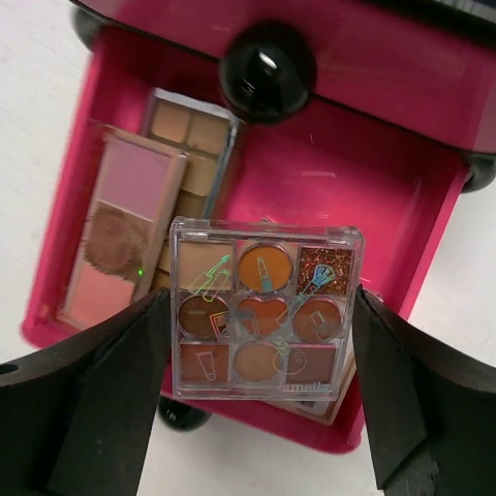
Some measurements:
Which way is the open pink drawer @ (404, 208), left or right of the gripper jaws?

Pretty sure it's right.

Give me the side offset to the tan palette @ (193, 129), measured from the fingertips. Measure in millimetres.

From here, 35 mm left.

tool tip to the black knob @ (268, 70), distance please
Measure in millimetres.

Approximately 77 mm.

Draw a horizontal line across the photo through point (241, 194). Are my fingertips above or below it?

In the photo, the fingertips are below point (241, 194).

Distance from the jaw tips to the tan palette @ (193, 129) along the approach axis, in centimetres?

Close to 8.5 cm.

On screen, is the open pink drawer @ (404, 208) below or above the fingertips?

The open pink drawer @ (404, 208) appears above the fingertips in the picture.

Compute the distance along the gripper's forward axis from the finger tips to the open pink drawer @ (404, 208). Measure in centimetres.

Something like 6.4 cm.

